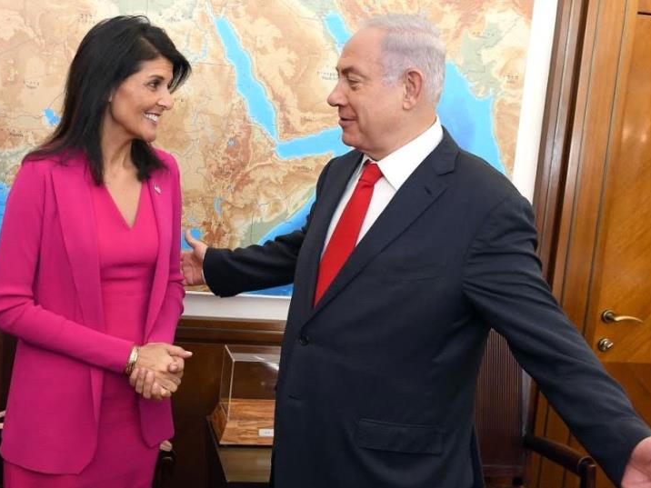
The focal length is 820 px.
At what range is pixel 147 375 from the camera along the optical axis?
216 cm

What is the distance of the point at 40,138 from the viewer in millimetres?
3027

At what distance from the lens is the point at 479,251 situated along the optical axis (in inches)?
72.2

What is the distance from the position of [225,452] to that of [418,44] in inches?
60.2

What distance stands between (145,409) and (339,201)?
0.79m

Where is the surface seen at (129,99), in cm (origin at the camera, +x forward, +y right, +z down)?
(228, -54, -40)

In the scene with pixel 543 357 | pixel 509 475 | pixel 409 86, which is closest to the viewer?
pixel 543 357

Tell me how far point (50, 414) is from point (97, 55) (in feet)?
3.17

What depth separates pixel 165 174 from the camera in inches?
95.6

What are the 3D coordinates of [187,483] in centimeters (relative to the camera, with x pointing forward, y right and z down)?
(336, -56, 97)

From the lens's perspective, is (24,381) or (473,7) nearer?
(24,381)

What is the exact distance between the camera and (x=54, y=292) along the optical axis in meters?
2.18

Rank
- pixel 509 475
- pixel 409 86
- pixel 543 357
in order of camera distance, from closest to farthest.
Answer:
pixel 543 357
pixel 409 86
pixel 509 475

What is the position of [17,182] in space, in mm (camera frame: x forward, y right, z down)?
(2177, -808, -162)

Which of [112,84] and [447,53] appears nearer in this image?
[112,84]

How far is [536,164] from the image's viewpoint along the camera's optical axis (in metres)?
3.45

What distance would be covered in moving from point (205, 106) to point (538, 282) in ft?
5.63

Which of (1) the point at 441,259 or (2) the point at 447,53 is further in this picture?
(2) the point at 447,53

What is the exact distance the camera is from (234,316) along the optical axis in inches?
130

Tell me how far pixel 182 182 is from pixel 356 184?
119 centimetres

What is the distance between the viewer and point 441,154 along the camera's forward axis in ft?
6.58

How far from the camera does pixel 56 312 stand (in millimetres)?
2187

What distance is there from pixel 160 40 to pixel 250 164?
36.1 inches
